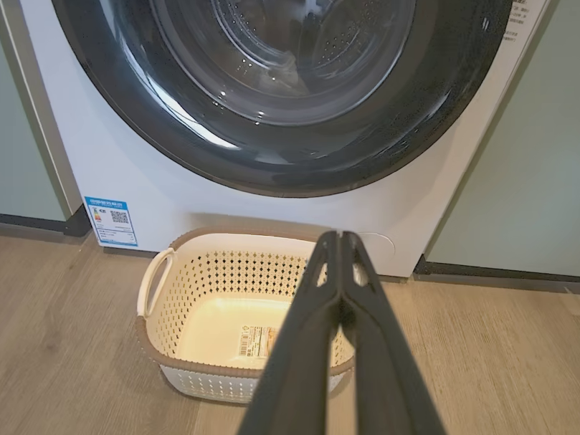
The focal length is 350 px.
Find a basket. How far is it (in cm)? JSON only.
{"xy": [214, 314], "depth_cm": 59.0}
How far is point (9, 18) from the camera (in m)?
0.386
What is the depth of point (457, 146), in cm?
50.1
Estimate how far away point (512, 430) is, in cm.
53.0
